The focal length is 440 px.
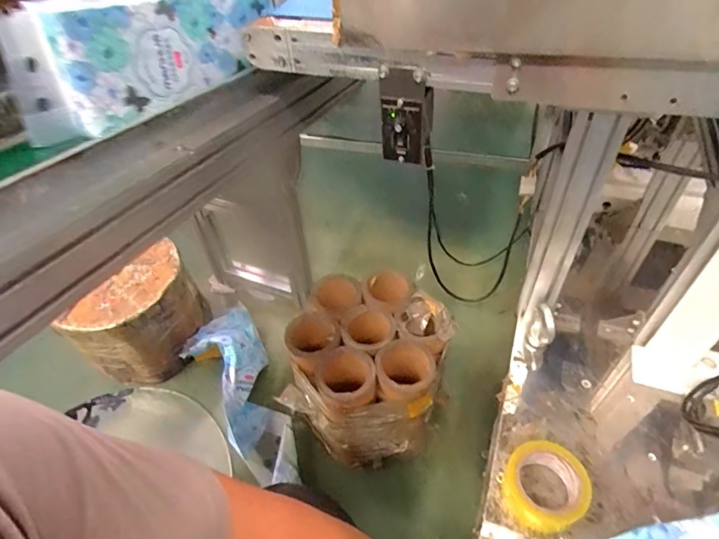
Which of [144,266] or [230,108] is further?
[144,266]

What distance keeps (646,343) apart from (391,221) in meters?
0.815

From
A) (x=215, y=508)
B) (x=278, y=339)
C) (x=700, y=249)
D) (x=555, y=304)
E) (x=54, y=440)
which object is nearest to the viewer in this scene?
(x=54, y=440)

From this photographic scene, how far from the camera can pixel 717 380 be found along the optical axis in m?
0.690

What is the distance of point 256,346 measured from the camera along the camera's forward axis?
1.018m

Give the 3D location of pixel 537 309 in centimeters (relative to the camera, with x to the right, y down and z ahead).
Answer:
(32.2, 7.3, 79.9)

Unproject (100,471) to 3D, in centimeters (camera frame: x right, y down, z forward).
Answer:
(-15.3, 11.9, 26.0)

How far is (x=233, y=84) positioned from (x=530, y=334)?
0.669 metres

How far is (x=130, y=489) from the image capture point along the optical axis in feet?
0.886

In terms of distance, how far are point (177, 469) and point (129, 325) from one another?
0.645m

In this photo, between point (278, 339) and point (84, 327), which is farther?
point (278, 339)

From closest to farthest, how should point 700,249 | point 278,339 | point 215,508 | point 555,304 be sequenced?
point 215,508 < point 700,249 < point 555,304 < point 278,339

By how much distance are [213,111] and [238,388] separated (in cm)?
55.8

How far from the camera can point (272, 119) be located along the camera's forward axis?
0.722 m

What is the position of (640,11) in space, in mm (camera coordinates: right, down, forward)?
(297, -274, 467)

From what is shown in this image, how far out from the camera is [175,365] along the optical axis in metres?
0.995

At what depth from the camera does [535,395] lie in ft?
2.468

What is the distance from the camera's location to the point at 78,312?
87.7cm

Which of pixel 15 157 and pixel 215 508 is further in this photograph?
pixel 15 157

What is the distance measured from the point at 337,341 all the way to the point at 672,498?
610mm

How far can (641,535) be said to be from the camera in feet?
1.885

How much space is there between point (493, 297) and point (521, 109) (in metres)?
0.646

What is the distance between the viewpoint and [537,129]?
111.9 cm
